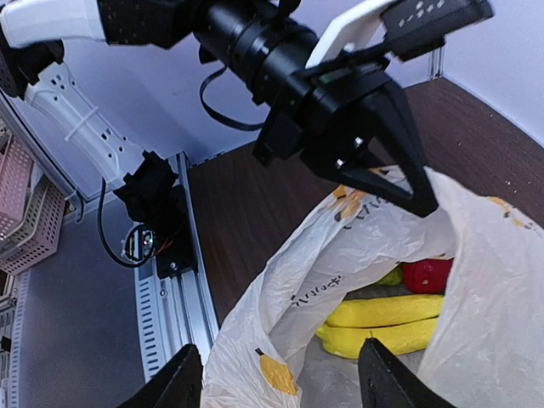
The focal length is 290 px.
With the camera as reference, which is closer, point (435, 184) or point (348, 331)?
point (435, 184)

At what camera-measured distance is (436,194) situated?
14.8cm

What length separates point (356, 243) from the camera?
0.204 meters

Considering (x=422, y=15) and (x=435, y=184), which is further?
(x=435, y=184)

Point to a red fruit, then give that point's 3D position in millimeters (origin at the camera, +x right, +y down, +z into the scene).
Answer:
(428, 274), at (169, 80, 282)

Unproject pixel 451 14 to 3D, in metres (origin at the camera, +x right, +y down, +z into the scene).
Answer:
(0.072, -0.077, 0.085)

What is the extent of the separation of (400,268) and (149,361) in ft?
1.187

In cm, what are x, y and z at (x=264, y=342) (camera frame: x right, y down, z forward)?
(-0.8, 9.7, 18.3)

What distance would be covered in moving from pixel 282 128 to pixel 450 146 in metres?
0.468

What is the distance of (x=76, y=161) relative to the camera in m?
0.545

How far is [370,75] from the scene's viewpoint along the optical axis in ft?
0.479

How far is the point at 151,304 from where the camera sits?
0.398 m

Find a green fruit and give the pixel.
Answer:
(392, 276)

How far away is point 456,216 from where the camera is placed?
5.17 inches

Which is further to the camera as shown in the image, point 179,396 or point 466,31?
point 466,31

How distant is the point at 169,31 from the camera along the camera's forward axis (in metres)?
0.159

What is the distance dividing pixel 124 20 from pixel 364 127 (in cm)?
18.0

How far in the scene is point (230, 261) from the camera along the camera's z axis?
42.5 cm

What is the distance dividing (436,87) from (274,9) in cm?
62.6
